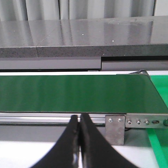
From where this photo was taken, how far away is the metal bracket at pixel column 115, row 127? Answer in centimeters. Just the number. 30.9
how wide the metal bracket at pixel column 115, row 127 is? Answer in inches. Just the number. 1.3
